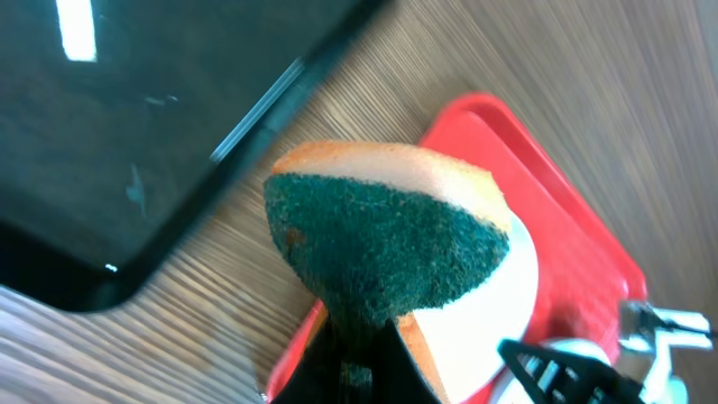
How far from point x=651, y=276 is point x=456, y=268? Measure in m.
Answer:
0.548 m
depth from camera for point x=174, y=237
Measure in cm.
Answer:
21.2 cm
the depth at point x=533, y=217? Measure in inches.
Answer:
13.6 in
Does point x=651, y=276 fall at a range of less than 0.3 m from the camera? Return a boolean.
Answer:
false
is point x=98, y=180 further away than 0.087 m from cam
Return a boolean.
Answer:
true
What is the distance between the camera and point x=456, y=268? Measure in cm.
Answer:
7.6 cm
